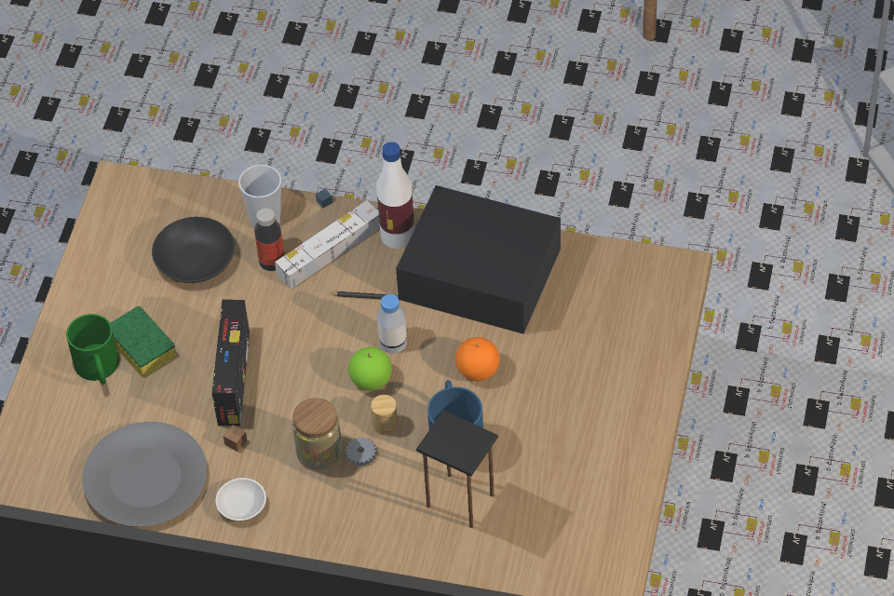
The distance separating the box at 231,362 and the bottle at 391,325 is roughly 0.27 meters.
The distance between the lens and the box at 231,362 is 4.31 meters.
From the viewpoint of this photo, the bowl at 240,499 is 4.25 meters away.
The estimated depth of the bottle at 391,325 from the camera is 4.36 meters.
